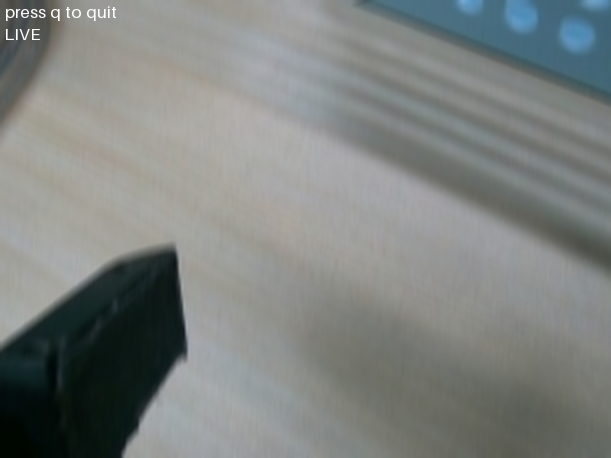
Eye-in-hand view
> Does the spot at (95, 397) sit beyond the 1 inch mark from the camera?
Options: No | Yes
Yes
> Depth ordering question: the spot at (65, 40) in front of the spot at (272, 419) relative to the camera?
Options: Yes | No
No
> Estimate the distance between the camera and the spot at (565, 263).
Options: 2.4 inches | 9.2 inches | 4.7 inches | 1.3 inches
4.7 inches
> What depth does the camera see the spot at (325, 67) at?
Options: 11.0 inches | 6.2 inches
6.2 inches
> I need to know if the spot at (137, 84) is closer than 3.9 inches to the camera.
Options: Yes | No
No
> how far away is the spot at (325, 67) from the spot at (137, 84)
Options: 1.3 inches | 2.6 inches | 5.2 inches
2.6 inches
